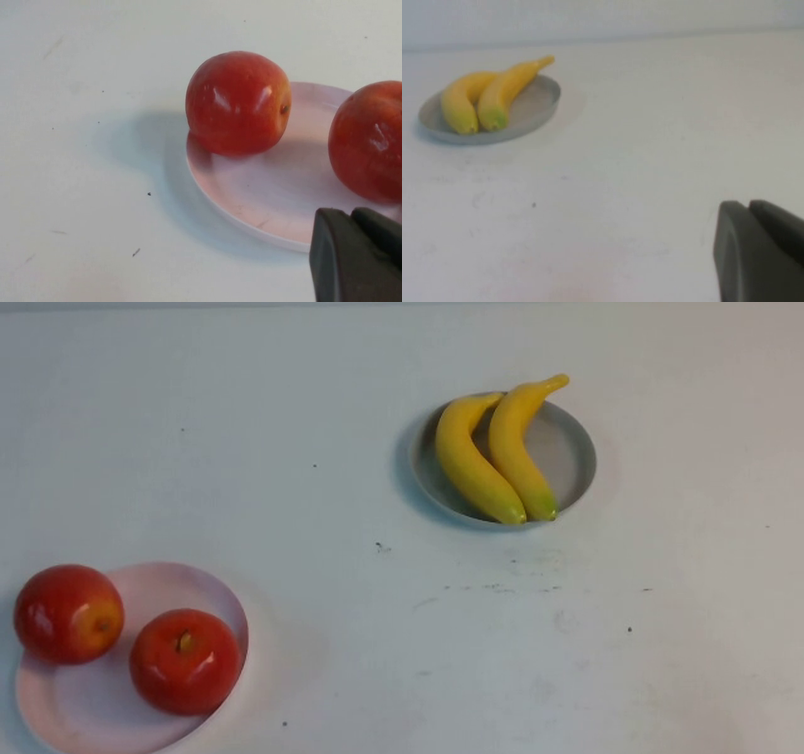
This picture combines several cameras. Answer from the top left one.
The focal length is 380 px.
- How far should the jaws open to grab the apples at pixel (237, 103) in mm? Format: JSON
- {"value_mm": 78}
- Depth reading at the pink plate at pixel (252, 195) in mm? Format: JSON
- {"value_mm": 275}
